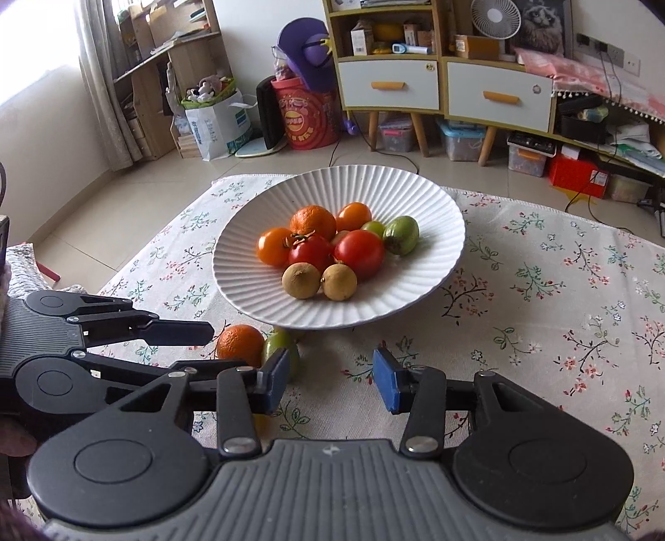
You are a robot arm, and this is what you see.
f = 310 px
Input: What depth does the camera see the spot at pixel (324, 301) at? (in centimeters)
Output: 21.3cm
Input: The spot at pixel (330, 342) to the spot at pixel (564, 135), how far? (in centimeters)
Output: 104.3cm
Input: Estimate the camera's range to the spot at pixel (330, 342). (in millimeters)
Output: 218mm
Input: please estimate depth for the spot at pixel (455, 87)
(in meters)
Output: 0.797m
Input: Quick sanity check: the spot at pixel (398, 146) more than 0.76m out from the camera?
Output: yes
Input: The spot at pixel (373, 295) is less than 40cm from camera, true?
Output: yes
